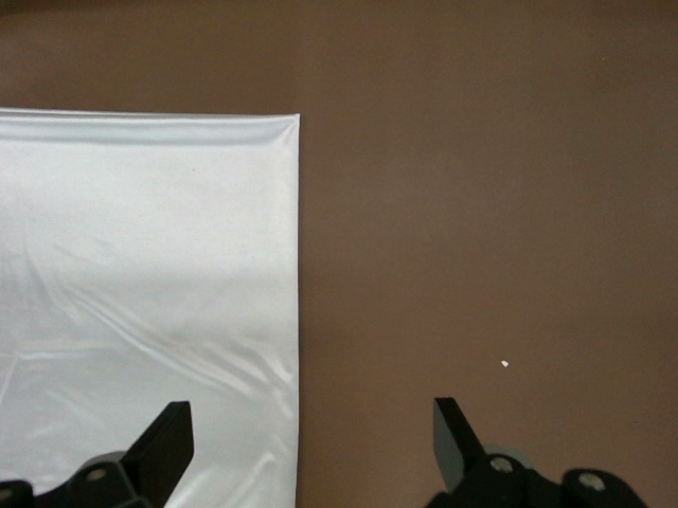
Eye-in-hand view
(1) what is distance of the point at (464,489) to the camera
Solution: About 9.2 cm
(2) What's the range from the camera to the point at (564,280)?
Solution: About 53.8 cm
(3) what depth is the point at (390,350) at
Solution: About 54.8 cm
